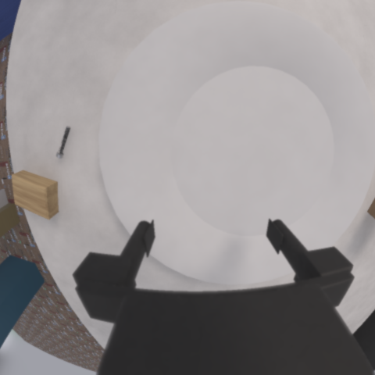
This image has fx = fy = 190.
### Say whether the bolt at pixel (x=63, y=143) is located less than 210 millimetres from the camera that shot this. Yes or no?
yes

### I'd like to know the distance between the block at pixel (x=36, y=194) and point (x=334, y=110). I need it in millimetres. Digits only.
243

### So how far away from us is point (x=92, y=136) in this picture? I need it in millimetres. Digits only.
126

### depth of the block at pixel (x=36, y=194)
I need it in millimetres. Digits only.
123

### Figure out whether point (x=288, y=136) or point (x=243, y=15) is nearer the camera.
point (x=243, y=15)

